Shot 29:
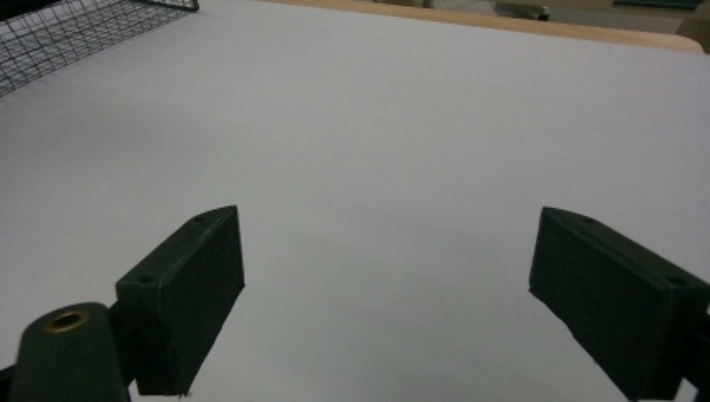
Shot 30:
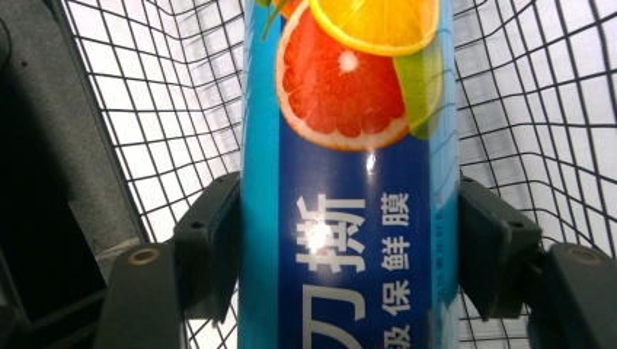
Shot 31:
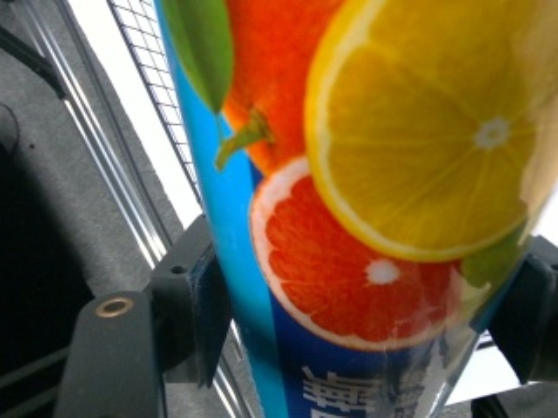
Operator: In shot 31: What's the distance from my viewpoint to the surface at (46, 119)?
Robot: 1.319 meters.
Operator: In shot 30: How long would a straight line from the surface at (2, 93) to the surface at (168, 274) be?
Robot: Best guess: 1.478 meters.
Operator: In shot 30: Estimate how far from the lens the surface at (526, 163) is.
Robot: The depth is 0.138 meters.
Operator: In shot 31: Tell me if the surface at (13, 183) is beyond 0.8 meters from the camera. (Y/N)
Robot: Y
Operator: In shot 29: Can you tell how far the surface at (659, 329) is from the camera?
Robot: The surface at (659, 329) sits about 0.063 meters away.
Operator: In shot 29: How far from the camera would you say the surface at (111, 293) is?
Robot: It's about 0.173 meters away.
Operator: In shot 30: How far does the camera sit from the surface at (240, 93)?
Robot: That's 0.171 meters.
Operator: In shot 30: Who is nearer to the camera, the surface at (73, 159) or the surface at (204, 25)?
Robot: Going with the surface at (204, 25).
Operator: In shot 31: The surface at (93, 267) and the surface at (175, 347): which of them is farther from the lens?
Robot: The surface at (93, 267), I'd say.
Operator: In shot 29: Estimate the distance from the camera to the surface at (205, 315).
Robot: The camera is 0.076 meters from the surface at (205, 315).
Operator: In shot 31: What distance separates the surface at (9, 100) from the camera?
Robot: The camera is 1.374 meters from the surface at (9, 100).
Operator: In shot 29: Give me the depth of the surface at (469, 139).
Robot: Depth: 0.245 meters.
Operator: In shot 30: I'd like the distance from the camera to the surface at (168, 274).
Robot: The depth is 0.062 meters.
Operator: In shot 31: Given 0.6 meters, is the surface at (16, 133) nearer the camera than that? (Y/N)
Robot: N
